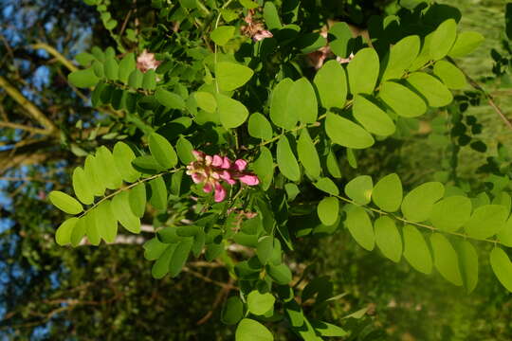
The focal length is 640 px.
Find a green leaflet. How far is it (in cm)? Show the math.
Pixel: (467, 264)
Endpoints: (465, 241), (471, 291)
Size in the image = sqrt((471 - 465)^2 + (291 - 241)^2) = 50 px
True size ≈ 3.6 cm
Distance = focal length * true size / size in the image = 640 * 3.6 / 50 = 46.1 cm
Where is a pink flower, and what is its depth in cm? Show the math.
Pixel: (219, 173)
Endpoints: (187, 168), (259, 180)
Size in the image = sqrt((259 - 187)^2 + (180 - 168)^2) = 73 px
True size ≈ 5.7 cm
Distance = focal length * true size / size in the image = 640 * 5.7 / 73 = 50.0 cm
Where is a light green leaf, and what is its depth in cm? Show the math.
Pixel: (446, 259)
Endpoints: (434, 233), (457, 284)
Size in the image = sqrt((457 - 434)^2 + (284 - 233)^2) = 56 px
True size ≈ 4.0 cm
Distance = focal length * true size / size in the image = 640 * 4.0 / 56 = 45.7 cm
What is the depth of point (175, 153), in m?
0.49
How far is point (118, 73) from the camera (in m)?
0.64
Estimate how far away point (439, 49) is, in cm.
44.3
